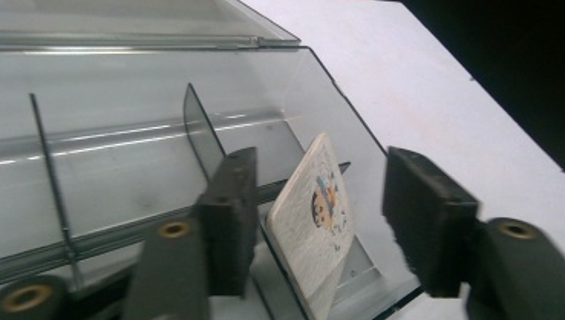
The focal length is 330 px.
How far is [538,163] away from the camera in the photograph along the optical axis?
0.292 meters

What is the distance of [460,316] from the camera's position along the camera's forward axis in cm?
17.3

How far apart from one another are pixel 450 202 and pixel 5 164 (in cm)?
15.5

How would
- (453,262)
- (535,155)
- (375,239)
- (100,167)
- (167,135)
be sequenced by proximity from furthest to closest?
(535,155) > (375,239) > (167,135) > (100,167) > (453,262)

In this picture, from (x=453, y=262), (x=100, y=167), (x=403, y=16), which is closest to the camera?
(x=453, y=262)

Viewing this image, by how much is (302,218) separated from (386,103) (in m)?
0.177

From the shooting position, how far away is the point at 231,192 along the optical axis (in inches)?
3.19

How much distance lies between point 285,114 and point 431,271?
13.8 cm

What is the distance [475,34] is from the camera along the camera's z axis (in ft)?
3.070

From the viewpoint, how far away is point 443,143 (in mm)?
261

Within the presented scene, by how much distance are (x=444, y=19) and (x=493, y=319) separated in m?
1.136

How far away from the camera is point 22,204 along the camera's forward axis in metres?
0.122

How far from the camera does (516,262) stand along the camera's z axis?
0.061 meters

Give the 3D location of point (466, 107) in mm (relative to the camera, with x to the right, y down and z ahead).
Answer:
(169, -48, 302)

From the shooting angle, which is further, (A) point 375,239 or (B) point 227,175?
(A) point 375,239

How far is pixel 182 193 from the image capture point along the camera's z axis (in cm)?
14.8

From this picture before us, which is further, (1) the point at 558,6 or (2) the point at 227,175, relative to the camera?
(1) the point at 558,6

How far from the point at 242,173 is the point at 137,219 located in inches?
2.67

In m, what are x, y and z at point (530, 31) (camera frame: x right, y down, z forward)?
(0.623, -0.323, 0.828)

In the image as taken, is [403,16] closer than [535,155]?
No

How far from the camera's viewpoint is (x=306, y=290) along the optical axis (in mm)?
118

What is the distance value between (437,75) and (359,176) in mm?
174

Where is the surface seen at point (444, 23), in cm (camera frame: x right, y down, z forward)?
(49.2, -41.3, 100.4)
